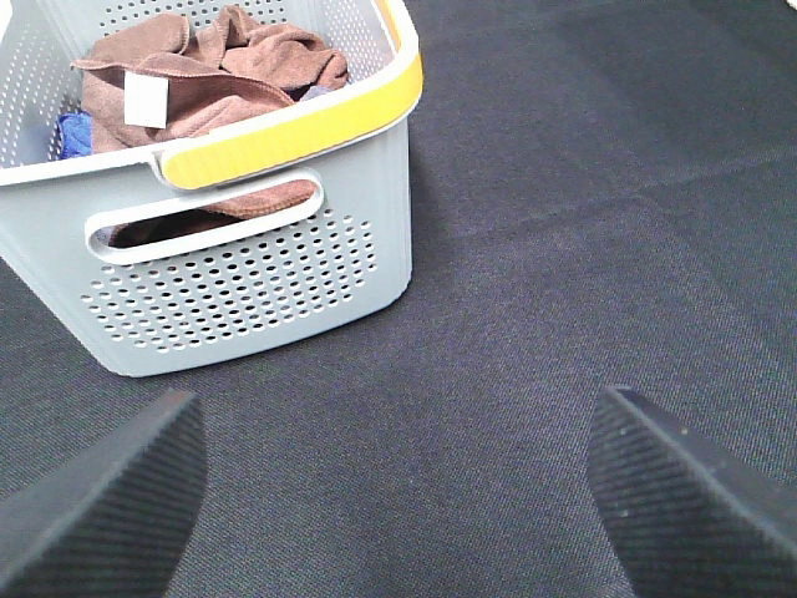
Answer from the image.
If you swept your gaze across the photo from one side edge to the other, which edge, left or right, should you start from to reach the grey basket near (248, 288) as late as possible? right
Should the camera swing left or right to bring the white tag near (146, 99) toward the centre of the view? left
